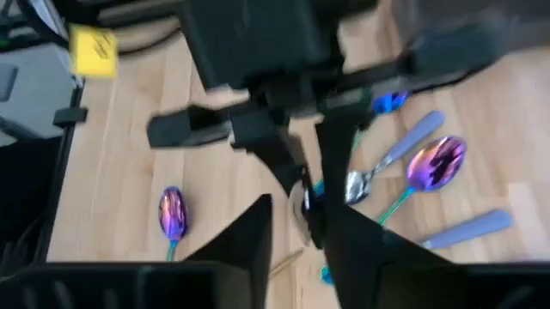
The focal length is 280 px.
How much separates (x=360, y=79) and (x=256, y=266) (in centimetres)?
11.8

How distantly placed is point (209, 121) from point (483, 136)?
1.014ft

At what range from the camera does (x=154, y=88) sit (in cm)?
43.6

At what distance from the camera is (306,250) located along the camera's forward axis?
0.31 metres

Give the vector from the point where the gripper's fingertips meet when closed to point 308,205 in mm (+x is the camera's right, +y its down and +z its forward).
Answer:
(10, 9, 48)

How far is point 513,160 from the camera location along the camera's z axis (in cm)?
29.7

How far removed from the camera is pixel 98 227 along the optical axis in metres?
0.38

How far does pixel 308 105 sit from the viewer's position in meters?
0.15

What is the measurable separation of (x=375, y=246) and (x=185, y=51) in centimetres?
45.8

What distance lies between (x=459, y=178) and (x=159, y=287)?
1.131 feet

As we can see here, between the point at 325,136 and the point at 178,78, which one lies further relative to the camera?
the point at 178,78

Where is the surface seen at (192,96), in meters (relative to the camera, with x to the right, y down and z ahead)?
(-0.120, -0.089, 0.415)

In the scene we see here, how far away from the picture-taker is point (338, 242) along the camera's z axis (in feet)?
0.28

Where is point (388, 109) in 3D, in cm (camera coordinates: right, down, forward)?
(13.9, -5.7, 33.5)

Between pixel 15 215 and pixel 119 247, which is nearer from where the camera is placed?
pixel 119 247

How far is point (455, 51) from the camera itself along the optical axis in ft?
0.38

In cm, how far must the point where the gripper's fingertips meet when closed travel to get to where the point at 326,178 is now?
4.7

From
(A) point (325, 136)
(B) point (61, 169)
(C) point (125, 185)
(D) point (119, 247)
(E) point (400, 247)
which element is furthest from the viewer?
(B) point (61, 169)

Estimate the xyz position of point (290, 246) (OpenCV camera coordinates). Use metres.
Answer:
(0.020, 0.103, 0.316)

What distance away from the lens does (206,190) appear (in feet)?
1.18

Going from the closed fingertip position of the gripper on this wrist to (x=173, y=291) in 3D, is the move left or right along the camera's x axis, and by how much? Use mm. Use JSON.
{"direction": "left", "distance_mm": 23}

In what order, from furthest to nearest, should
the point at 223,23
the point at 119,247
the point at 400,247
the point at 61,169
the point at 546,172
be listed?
the point at 61,169 > the point at 119,247 > the point at 546,172 > the point at 223,23 > the point at 400,247

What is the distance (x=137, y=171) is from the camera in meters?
0.39

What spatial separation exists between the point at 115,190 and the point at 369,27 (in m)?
0.43

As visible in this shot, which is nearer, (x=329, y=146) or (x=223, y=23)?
(x=223, y=23)

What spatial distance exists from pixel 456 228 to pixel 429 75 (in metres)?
0.23

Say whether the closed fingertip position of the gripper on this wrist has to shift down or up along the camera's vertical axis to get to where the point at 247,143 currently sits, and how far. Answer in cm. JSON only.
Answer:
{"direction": "up", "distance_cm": 2.5}
